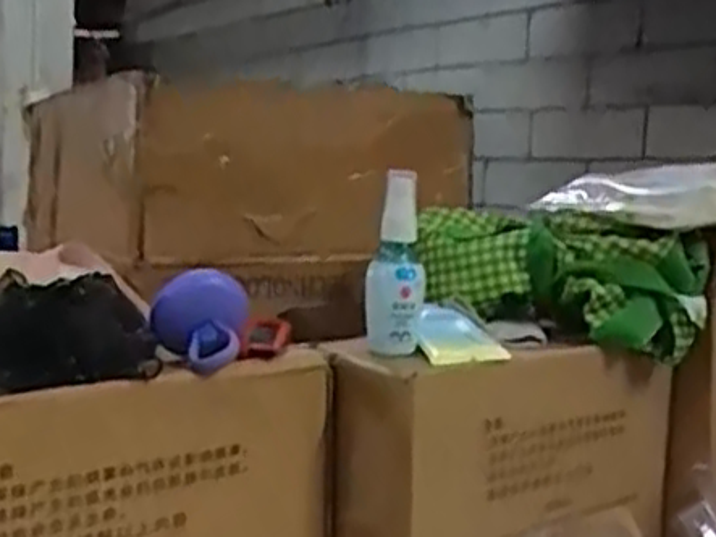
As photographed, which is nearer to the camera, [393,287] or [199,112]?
[393,287]

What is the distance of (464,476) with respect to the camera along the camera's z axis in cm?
65.1

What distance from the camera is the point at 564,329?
0.807 meters

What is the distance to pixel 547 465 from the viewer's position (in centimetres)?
70.2

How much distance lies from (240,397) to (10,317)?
141mm

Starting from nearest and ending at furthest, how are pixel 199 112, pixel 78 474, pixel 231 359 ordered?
pixel 78 474 → pixel 231 359 → pixel 199 112

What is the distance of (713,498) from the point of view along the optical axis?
78.1 cm

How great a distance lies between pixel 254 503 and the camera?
0.627m

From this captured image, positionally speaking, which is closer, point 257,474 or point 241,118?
point 257,474

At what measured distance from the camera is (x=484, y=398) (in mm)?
657

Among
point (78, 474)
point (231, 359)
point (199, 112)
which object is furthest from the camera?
point (199, 112)

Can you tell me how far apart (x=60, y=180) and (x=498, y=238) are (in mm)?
597

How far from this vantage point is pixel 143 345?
0.590 m

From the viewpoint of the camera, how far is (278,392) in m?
0.640

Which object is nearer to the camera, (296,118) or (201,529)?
(201,529)

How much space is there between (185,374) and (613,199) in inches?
13.73

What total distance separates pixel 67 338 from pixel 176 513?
0.399 feet

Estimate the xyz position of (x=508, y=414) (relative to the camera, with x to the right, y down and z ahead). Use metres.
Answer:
(0.101, 0.098, 0.672)

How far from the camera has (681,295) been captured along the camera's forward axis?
72.3cm

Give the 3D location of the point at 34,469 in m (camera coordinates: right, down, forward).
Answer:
(-0.169, 0.106, 0.536)

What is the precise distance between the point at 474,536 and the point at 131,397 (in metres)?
0.244

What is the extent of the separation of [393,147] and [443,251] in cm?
16.0

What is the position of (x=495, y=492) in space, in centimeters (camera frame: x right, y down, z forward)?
(9.1, 14.9, 66.6)
